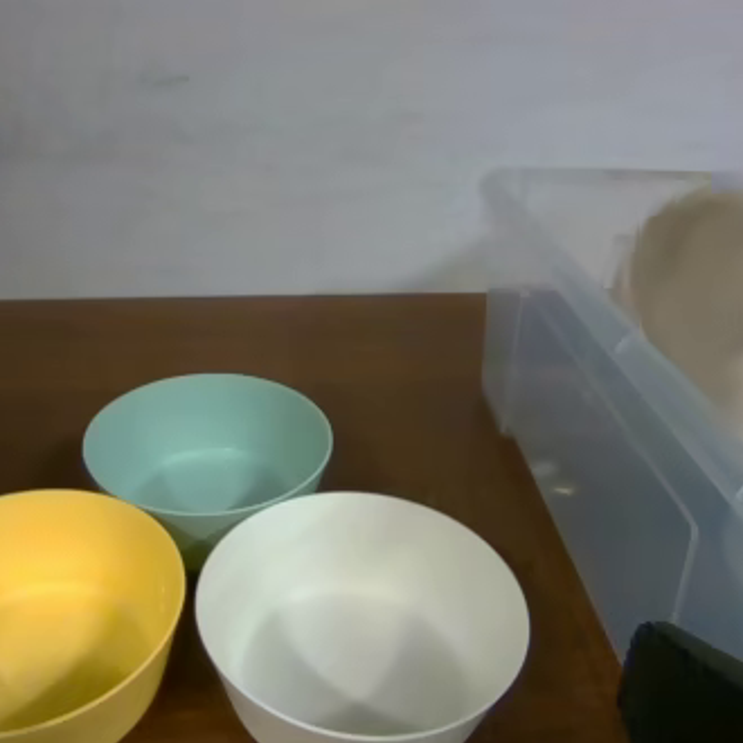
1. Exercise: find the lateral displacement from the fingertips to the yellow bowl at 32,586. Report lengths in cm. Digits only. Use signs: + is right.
-10.9
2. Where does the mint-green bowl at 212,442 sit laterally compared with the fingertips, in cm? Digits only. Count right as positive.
-3.9
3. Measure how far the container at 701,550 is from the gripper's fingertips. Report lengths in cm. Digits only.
18.3
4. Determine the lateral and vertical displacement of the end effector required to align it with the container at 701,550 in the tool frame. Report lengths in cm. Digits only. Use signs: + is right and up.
13.0, -6.6
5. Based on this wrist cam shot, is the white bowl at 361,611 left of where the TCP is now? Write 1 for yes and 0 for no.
0
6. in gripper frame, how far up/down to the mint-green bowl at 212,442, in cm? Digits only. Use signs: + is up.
-12.9
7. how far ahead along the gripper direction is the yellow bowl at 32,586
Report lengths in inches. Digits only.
7.2
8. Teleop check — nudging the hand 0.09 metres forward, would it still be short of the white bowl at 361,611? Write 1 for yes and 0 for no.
1
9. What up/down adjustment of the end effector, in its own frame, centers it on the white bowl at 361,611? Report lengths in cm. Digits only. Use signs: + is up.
-14.7
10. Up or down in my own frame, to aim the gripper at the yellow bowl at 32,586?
down
